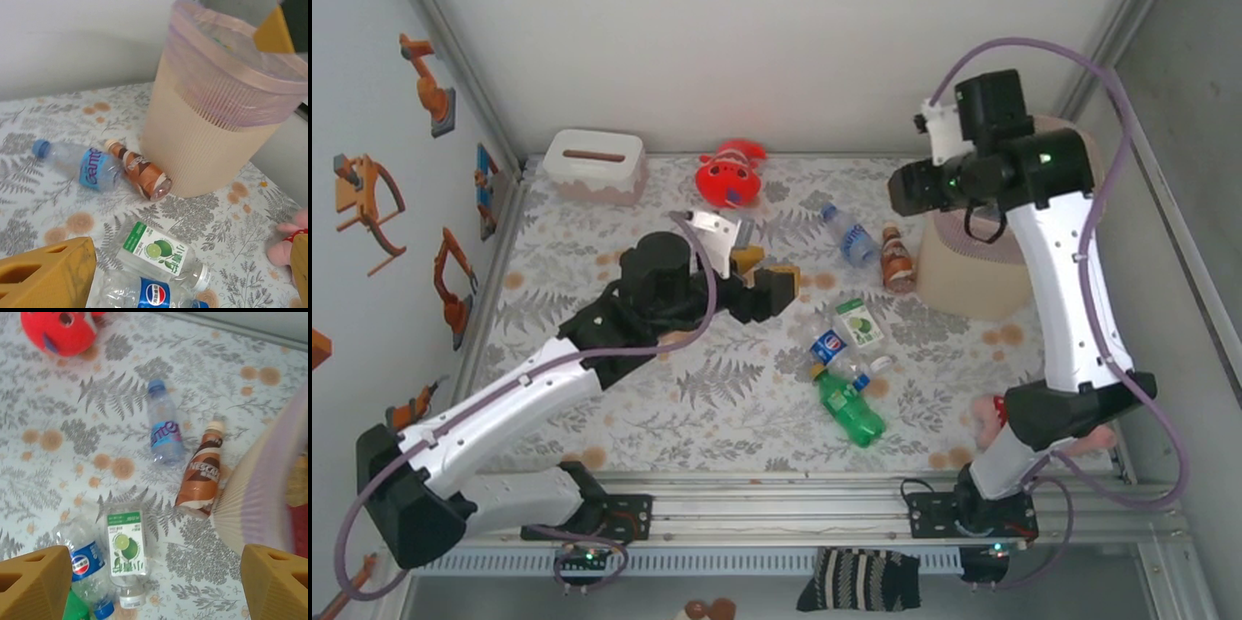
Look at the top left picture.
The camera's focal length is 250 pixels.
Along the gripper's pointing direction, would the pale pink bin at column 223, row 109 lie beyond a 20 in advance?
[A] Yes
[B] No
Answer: [B]
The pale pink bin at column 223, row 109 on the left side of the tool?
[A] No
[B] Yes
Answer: [A]
